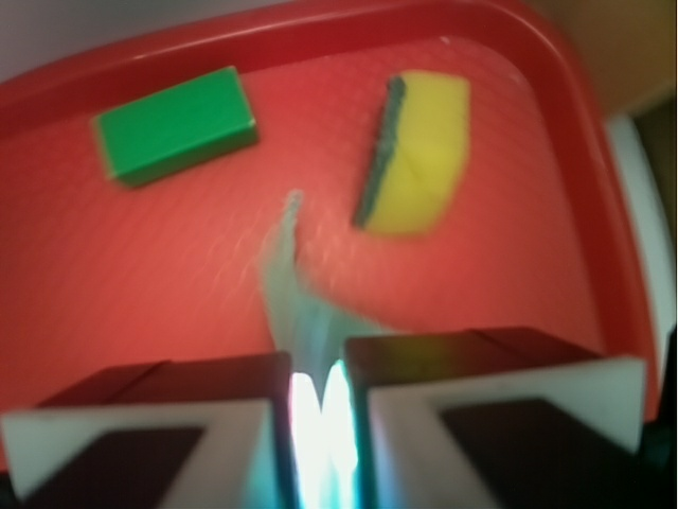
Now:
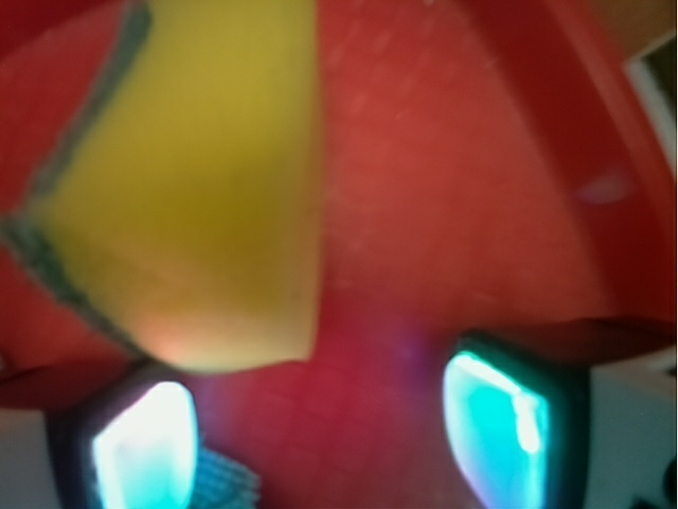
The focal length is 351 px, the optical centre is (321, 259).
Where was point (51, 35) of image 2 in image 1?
[339, 66]
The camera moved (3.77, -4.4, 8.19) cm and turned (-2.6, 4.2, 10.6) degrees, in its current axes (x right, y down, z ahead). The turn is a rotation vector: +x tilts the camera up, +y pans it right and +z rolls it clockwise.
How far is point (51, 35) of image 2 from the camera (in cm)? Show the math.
In image 1: (339, 66)
Lens distortion: too large to triangulate
Depth by eye: about 6.6 cm
